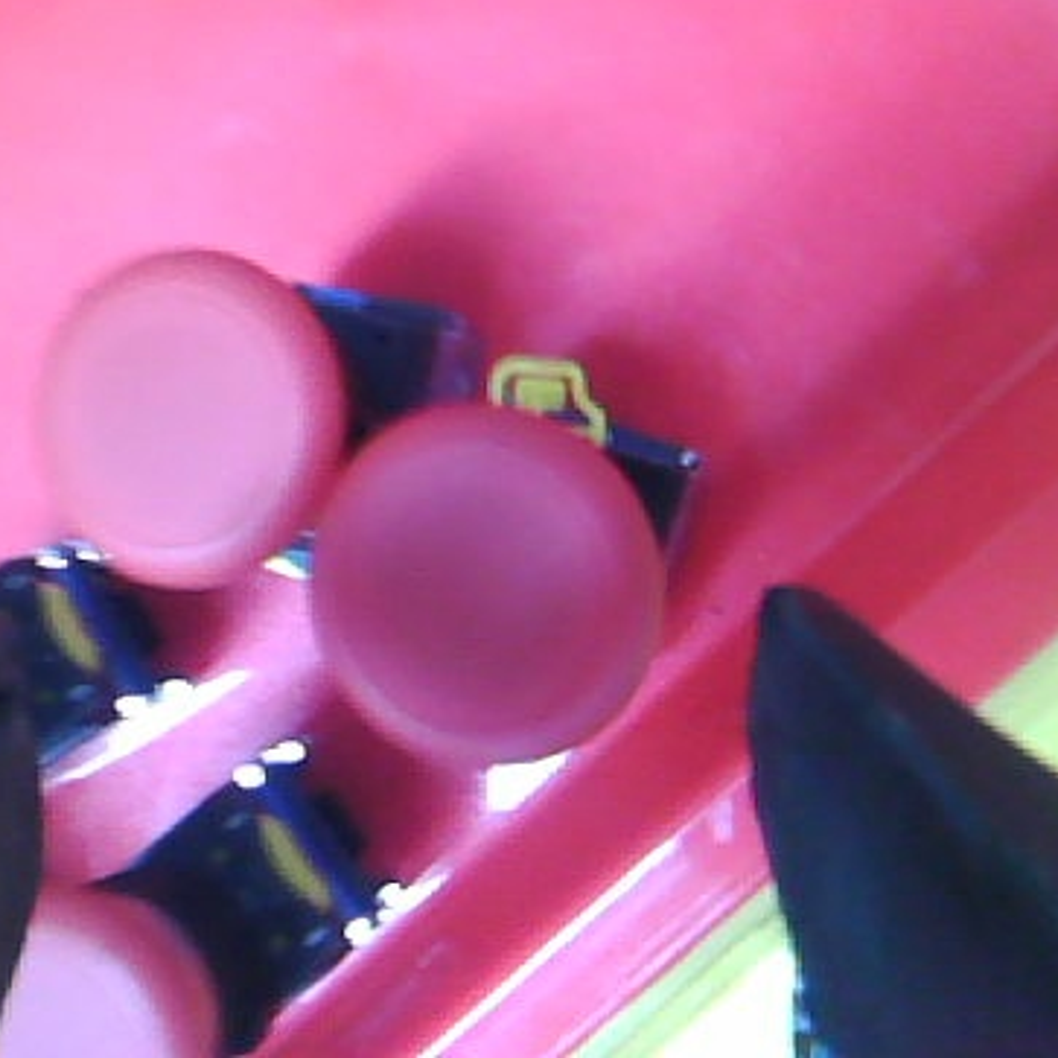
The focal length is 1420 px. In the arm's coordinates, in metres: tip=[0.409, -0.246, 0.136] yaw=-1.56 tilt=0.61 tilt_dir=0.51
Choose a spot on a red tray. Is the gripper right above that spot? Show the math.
Red tray: pixel (802, 39)
Going straight down, the gripper lands at: (480, 688)
Offset right in the picture ≈ 0.033 m
Offset up in the picture ≈ 0.087 m
Picture right, in the arm's axes = (cos(yaw), sin(yaw)) = (cos(-1.56), sin(-1.56)) = (0.011, -1.000)
Picture up, in the arm's axes = (-sin(yaw), cos(yaw)) = (1.000, 0.011)
Move = offset right * picture right + offset up * picture up = 0.033 * (0.011, -1.000) + 0.087 * (1.000, 0.011) = (0.087, -0.032) m
Target = tip + move = (0.409, -0.246) + (0.087, -0.032) = (0.496, -0.278) m
Length of the move = sqrt(0.087^2 + (-0.032)^2) = 0.093 m
Lined up (within 0.02 m)? 0.093 >= 0.02, so no
